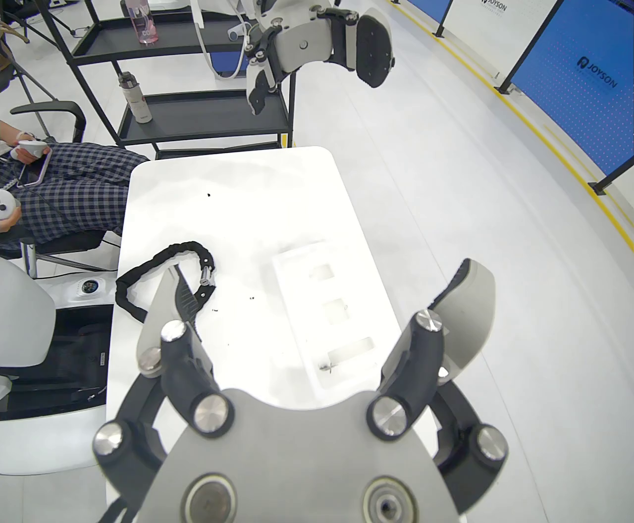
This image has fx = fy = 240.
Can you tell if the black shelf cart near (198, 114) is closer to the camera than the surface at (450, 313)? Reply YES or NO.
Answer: NO
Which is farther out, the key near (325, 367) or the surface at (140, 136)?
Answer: The surface at (140, 136)
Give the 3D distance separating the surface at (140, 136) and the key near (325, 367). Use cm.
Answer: 119.3 centimeters
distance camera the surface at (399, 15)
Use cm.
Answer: 348.2 centimeters
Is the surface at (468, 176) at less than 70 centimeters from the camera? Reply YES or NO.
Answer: NO
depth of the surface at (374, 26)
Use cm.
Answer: 19.0 centimeters
